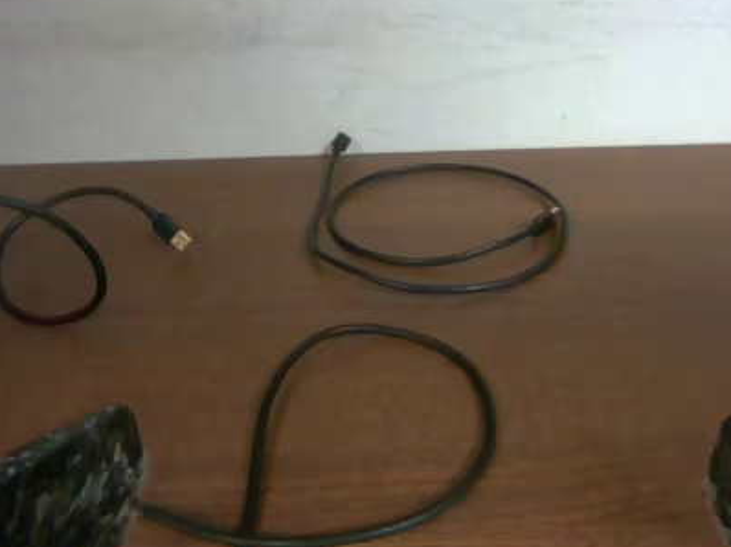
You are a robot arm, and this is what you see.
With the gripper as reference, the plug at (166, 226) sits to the left.
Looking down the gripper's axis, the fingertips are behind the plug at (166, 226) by 348 mm.
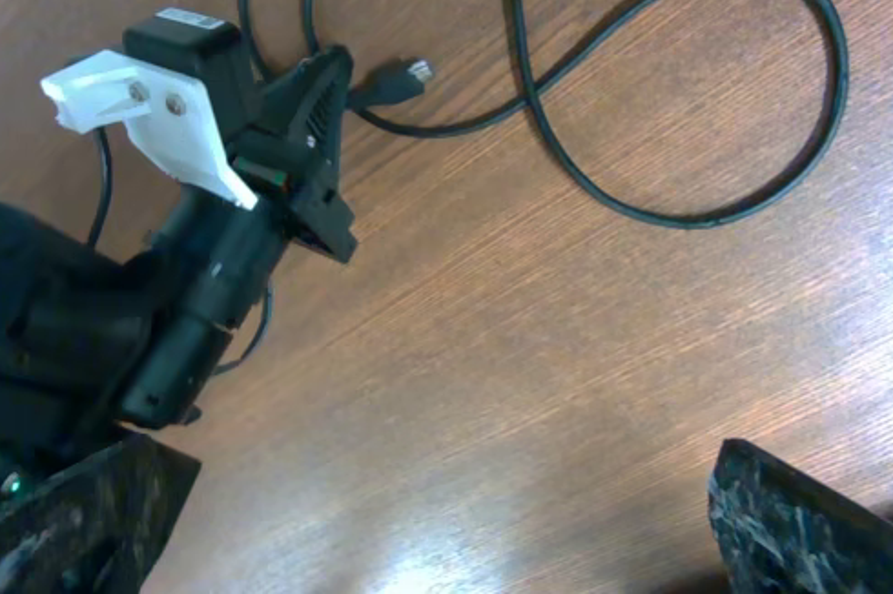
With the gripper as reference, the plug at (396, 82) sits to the left.
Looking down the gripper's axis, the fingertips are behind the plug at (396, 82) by 275 mm.
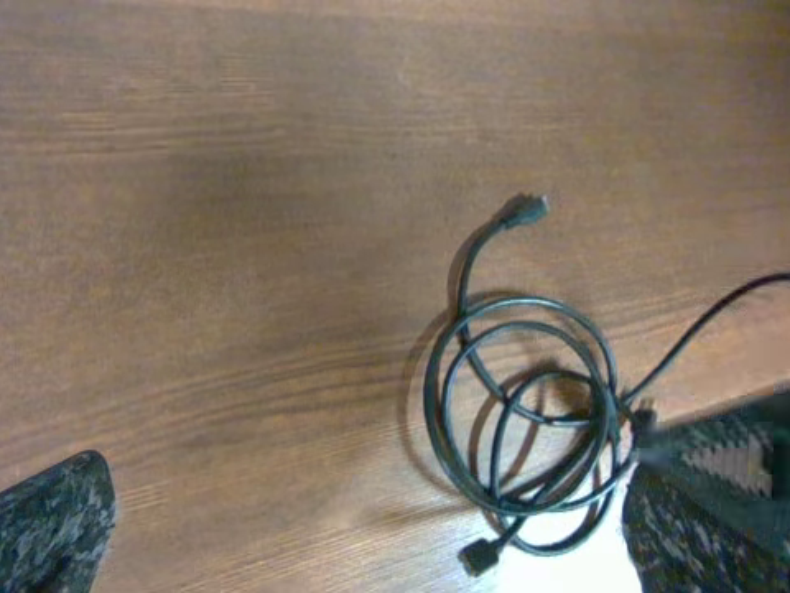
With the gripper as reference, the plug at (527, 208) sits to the right.
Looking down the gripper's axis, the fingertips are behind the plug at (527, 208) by 325 mm.
